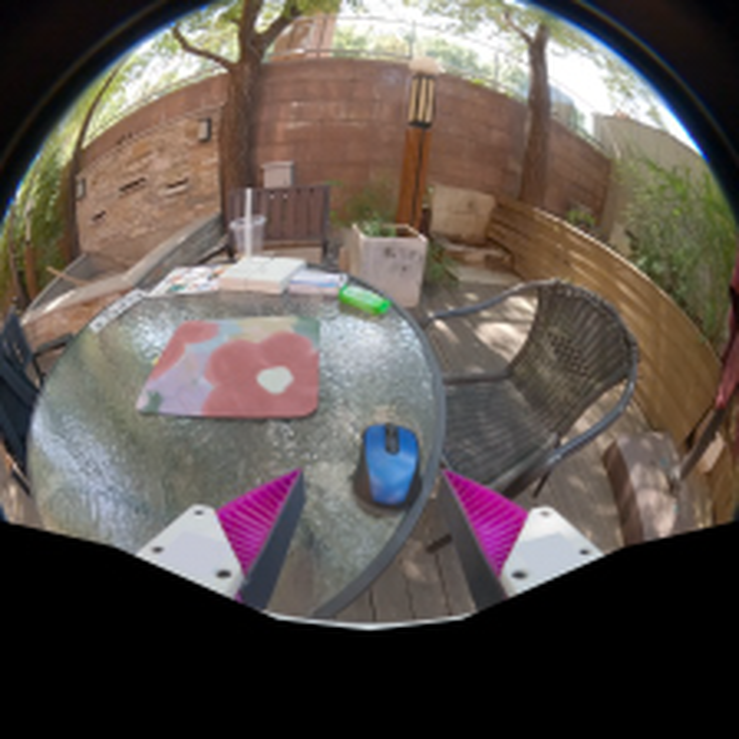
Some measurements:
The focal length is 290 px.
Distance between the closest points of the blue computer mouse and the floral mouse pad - 76 millimeters
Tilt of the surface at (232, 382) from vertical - 89°
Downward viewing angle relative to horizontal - 41°
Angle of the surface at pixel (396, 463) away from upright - 83°
